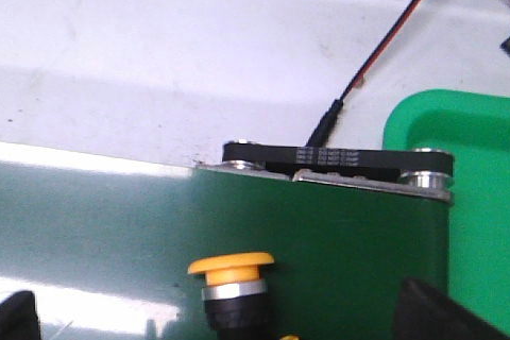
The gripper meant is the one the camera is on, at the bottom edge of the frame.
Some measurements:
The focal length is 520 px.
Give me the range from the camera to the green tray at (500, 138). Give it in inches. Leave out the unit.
12.8

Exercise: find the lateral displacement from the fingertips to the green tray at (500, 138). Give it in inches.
right: 6.8

